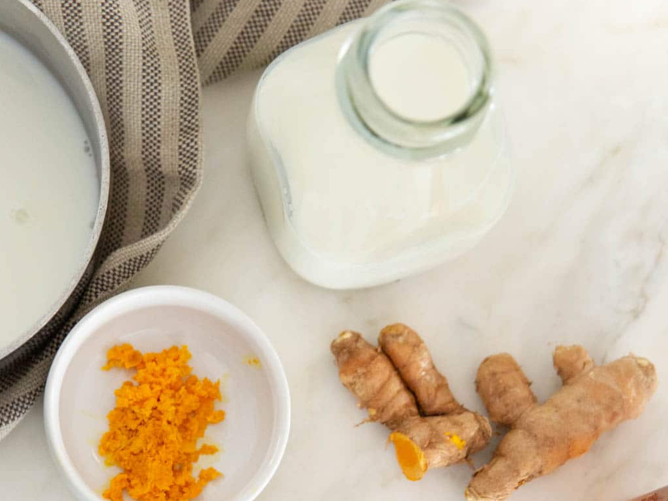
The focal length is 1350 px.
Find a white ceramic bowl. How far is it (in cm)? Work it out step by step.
Position in the image: (212, 361)
Opposite edges: (50, 370), (287, 431)
Size in pixels = sqrt((287 - 50)**2 + (431 - 370)**2) = 245 px
Physical size ~ 9.2 cm
Distance from the camera = focal length * physical size / size in pixels = 1350 * 9.2 / 245 = 50.7 cm
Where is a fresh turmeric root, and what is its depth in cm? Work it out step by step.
Position in the image: (554, 416)
Opposite edges: (465, 493), (646, 359)
Size in pixels = sqrt((646 - 465)**2 + (493 - 359)**2) = 225 px
Physical size ~ 8.7 cm
Distance from the camera = focal length * physical size / size in pixels = 1350 * 8.7 / 225 = 52.2 cm
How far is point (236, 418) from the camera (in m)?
0.520
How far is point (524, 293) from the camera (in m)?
0.547
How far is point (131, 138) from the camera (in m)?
0.506
